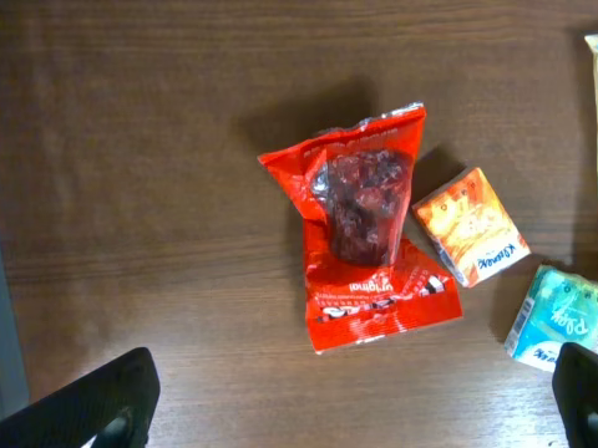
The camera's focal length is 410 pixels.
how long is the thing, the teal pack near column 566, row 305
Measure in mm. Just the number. 76
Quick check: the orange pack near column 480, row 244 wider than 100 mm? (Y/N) N
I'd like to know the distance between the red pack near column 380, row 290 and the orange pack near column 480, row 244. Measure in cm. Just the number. 8.2
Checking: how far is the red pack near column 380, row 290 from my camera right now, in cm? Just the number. 26.5
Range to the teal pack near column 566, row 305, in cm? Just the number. 29.7
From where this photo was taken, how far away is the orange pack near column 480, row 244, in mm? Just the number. 290
